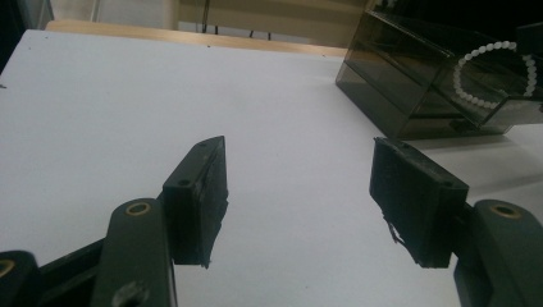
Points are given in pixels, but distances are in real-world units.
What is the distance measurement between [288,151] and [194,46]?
0.748 feet

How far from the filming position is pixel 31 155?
0.614ft

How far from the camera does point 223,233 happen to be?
17.9 centimetres

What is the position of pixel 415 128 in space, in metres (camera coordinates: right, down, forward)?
(0.161, -0.028, 0.310)

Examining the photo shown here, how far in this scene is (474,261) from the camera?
0.066 metres

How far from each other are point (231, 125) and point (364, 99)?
180 millimetres

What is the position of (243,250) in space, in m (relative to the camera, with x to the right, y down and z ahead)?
(-0.017, 0.060, 0.173)

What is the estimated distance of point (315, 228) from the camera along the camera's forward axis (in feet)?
0.656

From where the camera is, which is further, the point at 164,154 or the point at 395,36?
the point at 395,36

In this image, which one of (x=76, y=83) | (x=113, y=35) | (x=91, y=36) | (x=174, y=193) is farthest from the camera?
(x=113, y=35)

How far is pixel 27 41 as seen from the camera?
29.3 centimetres

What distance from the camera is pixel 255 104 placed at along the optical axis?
0.308m

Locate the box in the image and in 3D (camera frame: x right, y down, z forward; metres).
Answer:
(397, 82), at (0.139, -0.079, 0.305)

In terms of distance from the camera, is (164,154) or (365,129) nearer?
(164,154)

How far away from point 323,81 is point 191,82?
0.188m

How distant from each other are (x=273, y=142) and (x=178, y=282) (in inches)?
5.86

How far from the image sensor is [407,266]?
0.194 meters

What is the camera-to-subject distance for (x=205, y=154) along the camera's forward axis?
8.1 centimetres
